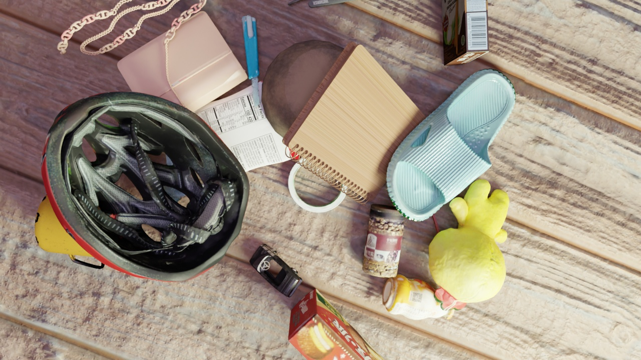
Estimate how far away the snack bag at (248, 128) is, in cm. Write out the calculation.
Edge pixels: (223, 98), (265, 166)
True span ≈ 12.3 cm
Span in the image = √((265 - 223)² + (166 - 98)²) = 80 px
Focal length ≈ 460 px
Depth = focal length × true span / span in the image = 460 × 12.3 / 80 = 70.7 cm
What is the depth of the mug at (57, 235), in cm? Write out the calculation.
Edge pixels: (43, 198), (102, 268)
True span ≈ 13.7 cm
Span in the image = √((102 - 43)² + (268 - 198)²) = 92 px
Depth = focal length × true span / span in the image = 460 × 13.7 / 92 = 68.5 cm
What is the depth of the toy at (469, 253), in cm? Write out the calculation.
Edge pixels: (471, 183), (465, 305)
True span ≈ 18.7 cm
Span in the image = √((471 - 465)² + (305 - 183)²) = 122 px
Depth = focal length × true span / span in the image = 460 × 18.7 / 122 = 70.5 cm
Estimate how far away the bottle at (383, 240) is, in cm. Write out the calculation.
Edge pixels: (389, 205), (378, 276)
True span ≈ 11.3 cm
Span in the image = √((389 - 378)² + (276 - 205)²) = 72 px
Depth = focal length × true span / span in the image = 460 × 11.3 / 72 = 72.2 cm
